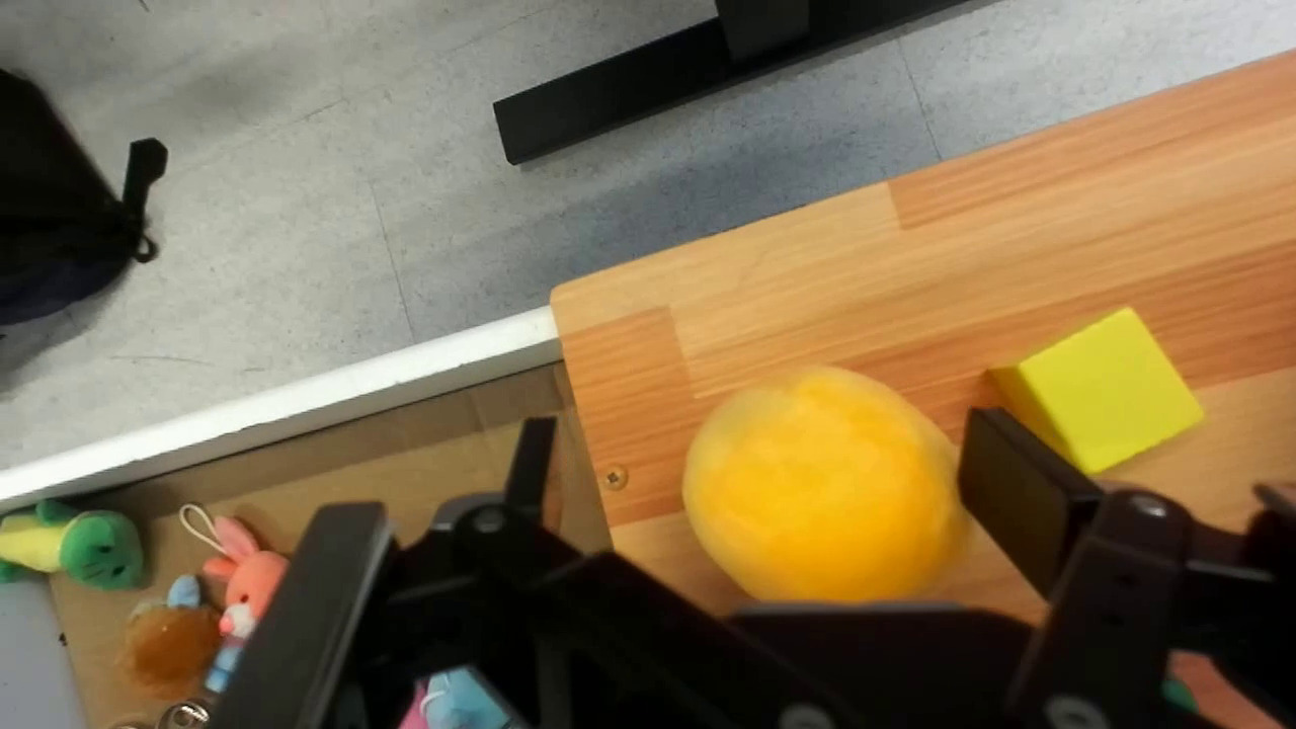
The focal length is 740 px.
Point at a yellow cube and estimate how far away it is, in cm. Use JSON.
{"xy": [1100, 398], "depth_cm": 16.8}
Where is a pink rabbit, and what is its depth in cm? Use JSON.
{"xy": [254, 568], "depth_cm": 33.9}
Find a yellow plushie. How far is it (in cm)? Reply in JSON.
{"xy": [821, 492], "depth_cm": 15.4}
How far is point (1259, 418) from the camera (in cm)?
18.9
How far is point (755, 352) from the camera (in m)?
0.217
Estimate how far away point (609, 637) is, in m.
0.081
